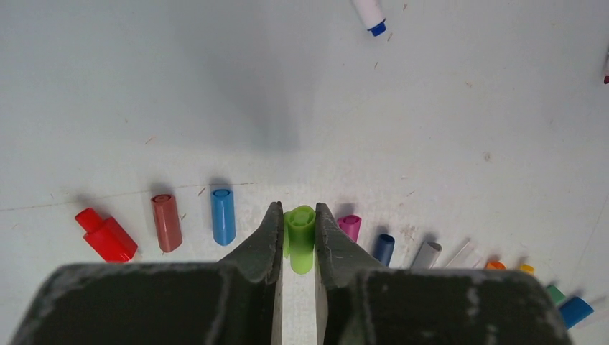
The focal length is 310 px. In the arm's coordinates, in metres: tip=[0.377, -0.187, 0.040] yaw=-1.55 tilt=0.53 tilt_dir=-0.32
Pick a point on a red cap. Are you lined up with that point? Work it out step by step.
Red cap: at (106, 237)
Where the gripper would land: (301, 209)
Gap right in the picture ~ -0.098 m
Gap up in the picture ~ -0.019 m
Picture right, in the arm's axes = (cos(yaw), sin(yaw)) = (cos(-1.55), sin(-1.55)) = (0.021, -1.000)
Picture up, in the arm's axes = (-sin(yaw), cos(yaw)) = (1.000, 0.021)
Move = gap right * picture right + gap up * picture up = -0.098 * (0.021, -1.000) + (-0.019) * (1.000, 0.021) = (-0.021, 0.098) m
New position = tip + move = (0.377, -0.187) + (-0.021, 0.098) = (0.356, -0.089) m
Length of the move = sqrt((-0.021)**2 + 0.098**2) = 0.100 m
Lined up (within 0.02 m)? 0.100 >= 0.02, so no
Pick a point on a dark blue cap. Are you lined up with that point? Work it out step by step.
Dark blue cap: at (377, 30)
Where the gripper would land: (301, 209)
Gap right in the picture ~ 0.043 m
Gap up in the picture ~ 0.080 m
Picture right, in the arm's axes = (cos(yaw), sin(yaw)) = (cos(-1.55), sin(-1.55)) = (0.021, -1.000)
Picture up, in the arm's axes = (-sin(yaw), cos(yaw)) = (1.000, 0.021)
Move = gap right * picture right + gap up * picture up = 0.043 * (0.021, -1.000) + 0.080 * (1.000, 0.021) = (0.081, -0.041) m
New position = tip + move = (0.377, -0.187) + (0.081, -0.041) = (0.458, -0.228) m
Length of the move = sqrt(0.081**2 + (-0.041)**2) = 0.091 m
Lined up (within 0.02 m)? 0.091 >= 0.02, so no
